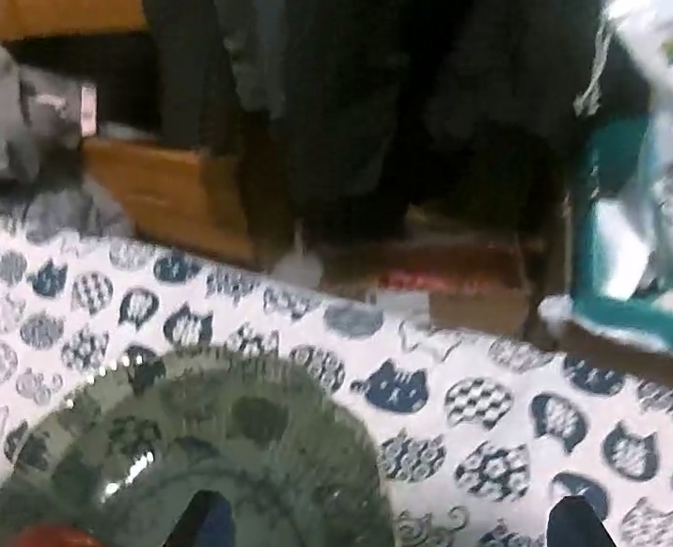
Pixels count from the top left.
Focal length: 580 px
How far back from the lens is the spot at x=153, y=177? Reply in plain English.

It's about 87.9 centimeters away.

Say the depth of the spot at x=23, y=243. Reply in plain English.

About 47.9 centimeters.

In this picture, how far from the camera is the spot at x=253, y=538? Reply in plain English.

Looks like 30.0 centimeters.

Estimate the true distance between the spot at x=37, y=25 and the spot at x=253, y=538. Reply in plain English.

approx 81.5 centimeters

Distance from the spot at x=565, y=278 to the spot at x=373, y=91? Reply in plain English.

~23.6 centimeters

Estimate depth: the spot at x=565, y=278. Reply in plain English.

The depth is 47.4 centimeters.

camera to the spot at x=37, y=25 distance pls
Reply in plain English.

Somewhere near 75.0 centimeters.

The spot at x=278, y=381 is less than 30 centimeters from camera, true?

no

